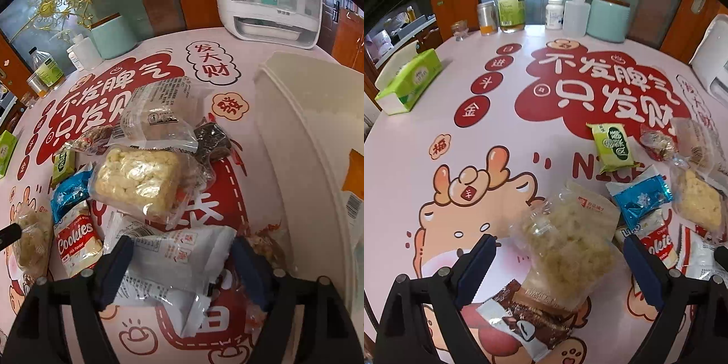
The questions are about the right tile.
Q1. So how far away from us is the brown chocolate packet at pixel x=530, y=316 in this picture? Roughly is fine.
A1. 5 in

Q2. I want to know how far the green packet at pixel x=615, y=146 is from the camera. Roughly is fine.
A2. 7 in

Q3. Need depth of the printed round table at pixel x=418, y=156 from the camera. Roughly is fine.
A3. 8 in

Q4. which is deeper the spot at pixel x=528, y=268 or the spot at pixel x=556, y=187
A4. the spot at pixel x=556, y=187

